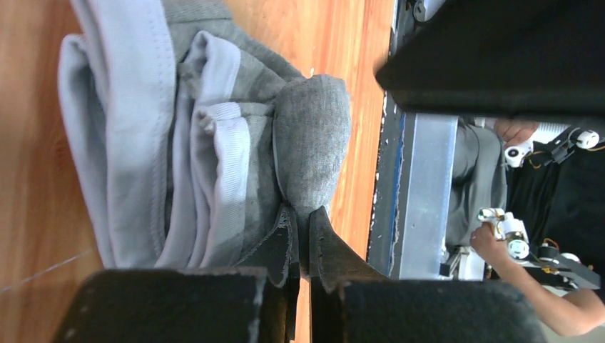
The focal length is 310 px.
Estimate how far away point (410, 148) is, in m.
0.41
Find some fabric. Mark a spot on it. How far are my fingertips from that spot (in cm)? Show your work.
Where the fingertips would meet: at (305, 211), depth ≈ 14.9 cm
Fabric: at (190, 107), depth ≈ 9.7 cm
Forward = object depth - fingertip depth = 9.7 - 14.9 = -5.2 cm
Right of the fingertips ≈ -3.6 cm
Down from the fingertips ≈ -3.9 cm
Total distance = sqrt(forward^2 + right^2 + down^2) = sqrt((-5.2)^2 + (-3.6)^2 + (-3.9)^2) = 7.4 cm
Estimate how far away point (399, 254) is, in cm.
41.0
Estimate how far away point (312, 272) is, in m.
0.07
